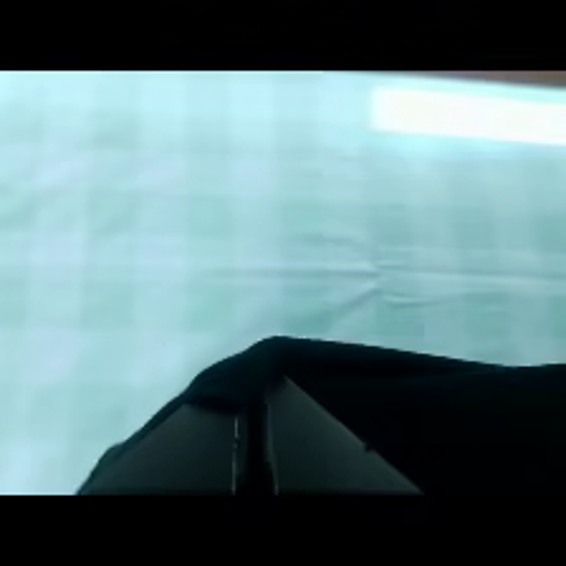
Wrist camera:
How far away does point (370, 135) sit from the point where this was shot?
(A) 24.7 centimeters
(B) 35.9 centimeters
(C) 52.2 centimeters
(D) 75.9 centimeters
(C)
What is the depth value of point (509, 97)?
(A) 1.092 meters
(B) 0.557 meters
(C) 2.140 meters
(B)
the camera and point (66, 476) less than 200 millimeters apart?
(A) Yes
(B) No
(B)
